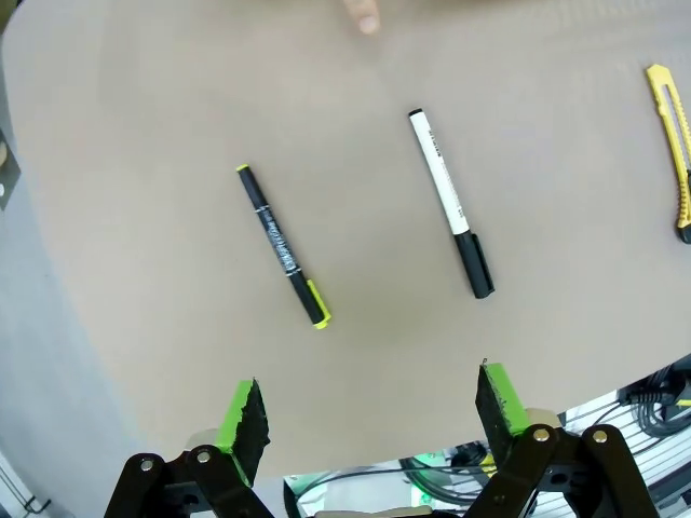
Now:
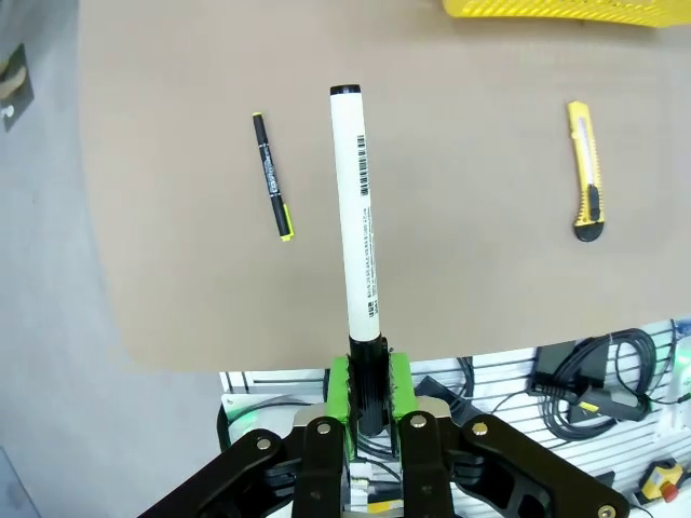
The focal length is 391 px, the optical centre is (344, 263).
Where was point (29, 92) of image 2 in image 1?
[14, 166]
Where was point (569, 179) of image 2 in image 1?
[664, 168]
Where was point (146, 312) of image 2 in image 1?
[173, 426]
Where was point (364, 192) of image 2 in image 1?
moved
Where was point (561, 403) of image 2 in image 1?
[656, 404]
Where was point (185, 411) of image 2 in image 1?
hidden
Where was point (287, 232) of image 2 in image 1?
[322, 317]
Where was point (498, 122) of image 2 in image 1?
[571, 110]
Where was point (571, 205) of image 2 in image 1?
[670, 201]
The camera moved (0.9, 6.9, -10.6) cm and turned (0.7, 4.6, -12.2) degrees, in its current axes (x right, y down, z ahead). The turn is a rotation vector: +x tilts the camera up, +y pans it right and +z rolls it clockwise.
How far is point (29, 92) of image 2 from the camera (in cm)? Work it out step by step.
Match in image 1: (14, 166)
Lens distortion: too large to triangulate
Depth ≈ 128.9 cm
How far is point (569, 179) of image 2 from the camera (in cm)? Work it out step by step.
Match in image 1: (664, 168)
Lens distortion: too large to triangulate
Depth ≈ 35.3 cm
